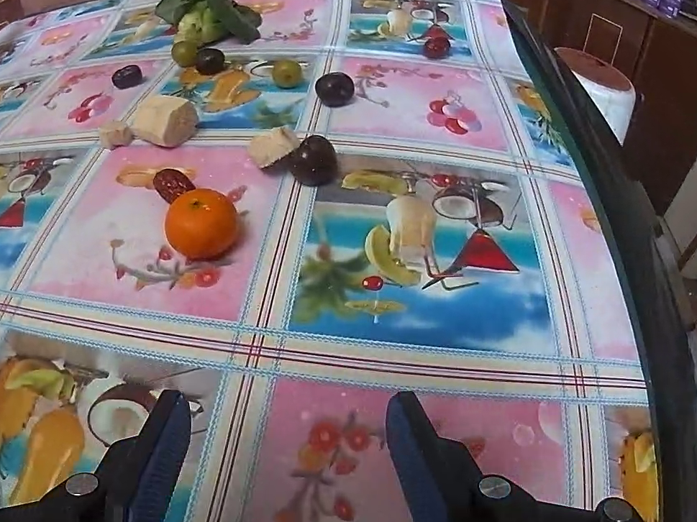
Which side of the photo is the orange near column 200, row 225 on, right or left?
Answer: left
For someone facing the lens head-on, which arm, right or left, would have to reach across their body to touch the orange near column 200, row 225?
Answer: left
